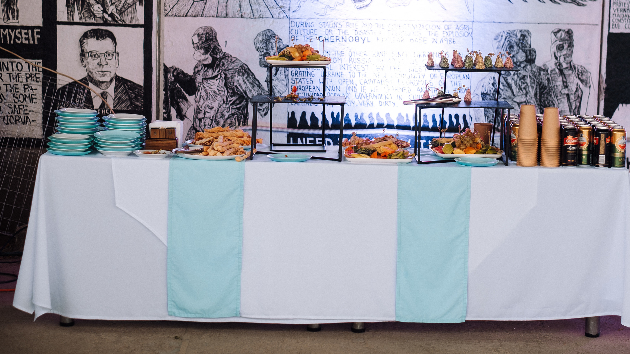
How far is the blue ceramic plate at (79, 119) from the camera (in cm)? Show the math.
Endpoints: (55, 119), (98, 119)
Physical size ≈ 18.4 cm
Size in the image = 98 - 55 = 43 px
Focal length ≈ 1620 px
Depth = focal length × physical size / size in the image = 1620 × 18.4 / 43 = 693.2 cm
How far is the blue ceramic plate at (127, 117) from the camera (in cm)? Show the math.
Endpoints: (102, 117), (146, 119)
Physical size ≈ 18.7 cm
Size in the image = √((146 - 102)² + (119 - 117)²) = 44 px
Depth = focal length × physical size / size in the image = 1620 × 18.7 / 44 = 688.5 cm
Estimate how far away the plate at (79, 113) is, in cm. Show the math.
Endpoints: (55, 112), (98, 112)
Physical size ≈ 18.2 cm
Size in the image = 98 - 55 = 43 px
Depth = focal length × physical size / size in the image = 1620 × 18.2 / 43 = 685.7 cm
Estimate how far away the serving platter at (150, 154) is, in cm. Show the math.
Endpoints: (133, 153), (171, 154)
Physical size ≈ 15.7 cm
Size in the image = √((171 - 133)² + (154 - 153)²) = 38 px
Depth = focal length × physical size / size in the image = 1620 × 15.7 / 38 = 669.3 cm
